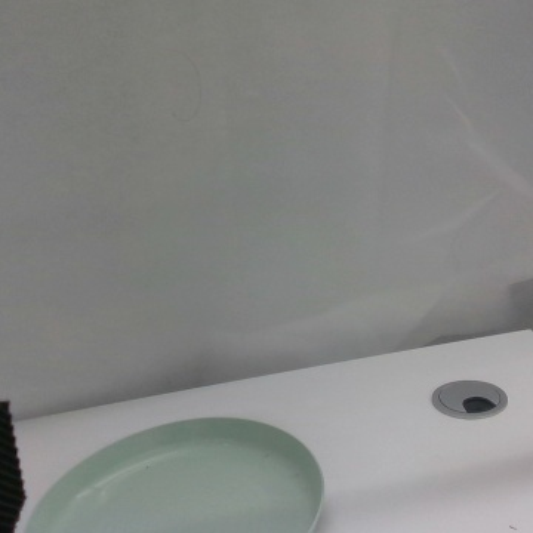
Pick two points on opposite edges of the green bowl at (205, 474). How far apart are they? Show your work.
True size: about 17.5 cm
Edge pixels: (65, 475), (322, 475)
Apparent size = 322 - 65 = 257 px
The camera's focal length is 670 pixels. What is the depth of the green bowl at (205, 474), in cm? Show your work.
Depth = focal length * true size / apparent size = 670 * 17.5 / 257 = 45.6 cm
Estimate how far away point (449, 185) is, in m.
0.62
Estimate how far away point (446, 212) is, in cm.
62.9
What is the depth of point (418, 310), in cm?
65.3
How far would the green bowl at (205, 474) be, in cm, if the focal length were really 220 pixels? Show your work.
Depth = focal length * true size / apparent size = 220 * 17.5 / 257 = 15.0 cm
